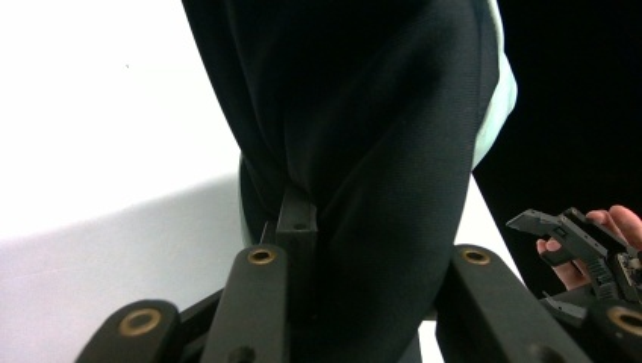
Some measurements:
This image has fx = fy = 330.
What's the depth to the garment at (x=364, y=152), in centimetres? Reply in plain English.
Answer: 7.1 cm or so.
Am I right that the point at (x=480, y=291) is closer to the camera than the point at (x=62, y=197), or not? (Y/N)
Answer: Y.
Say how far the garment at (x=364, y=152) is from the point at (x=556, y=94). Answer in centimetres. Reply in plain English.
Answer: roughly 121.4 cm
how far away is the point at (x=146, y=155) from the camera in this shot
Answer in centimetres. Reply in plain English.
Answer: Around 21.6 cm.
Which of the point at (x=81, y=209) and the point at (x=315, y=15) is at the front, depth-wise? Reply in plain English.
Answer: The point at (x=315, y=15) sits closer.
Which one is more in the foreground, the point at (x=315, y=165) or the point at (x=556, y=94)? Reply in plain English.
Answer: It's the point at (x=315, y=165).
